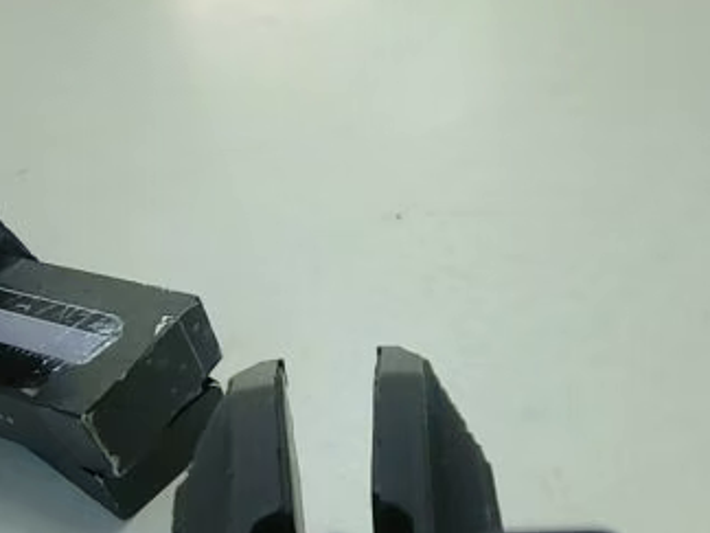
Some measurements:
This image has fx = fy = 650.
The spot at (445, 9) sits 22.6in from the camera.
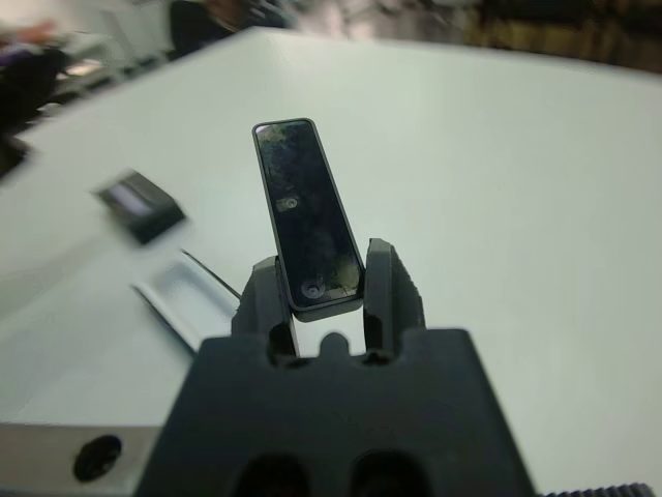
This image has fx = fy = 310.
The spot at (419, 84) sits 17.9in from the camera.
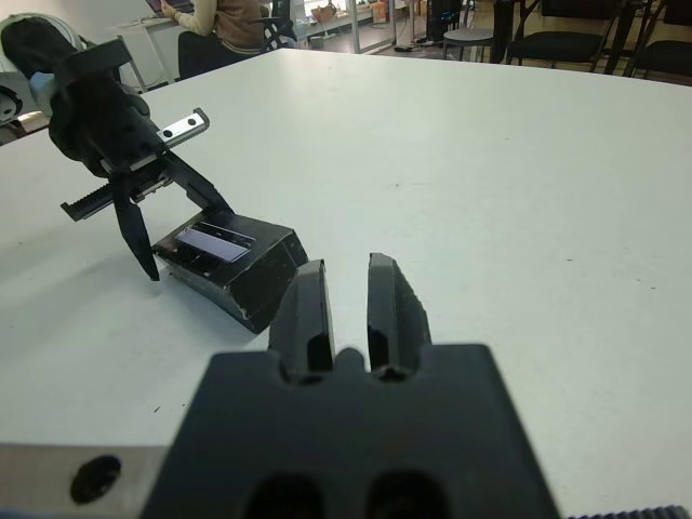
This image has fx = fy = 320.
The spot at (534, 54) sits 71.1in from the camera.
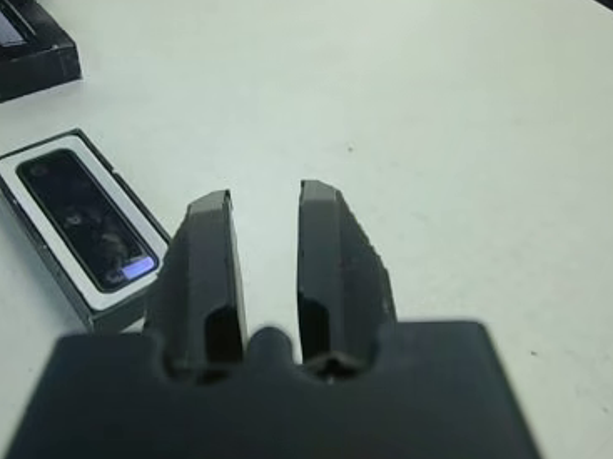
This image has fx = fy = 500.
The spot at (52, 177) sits 9.4in from the camera.
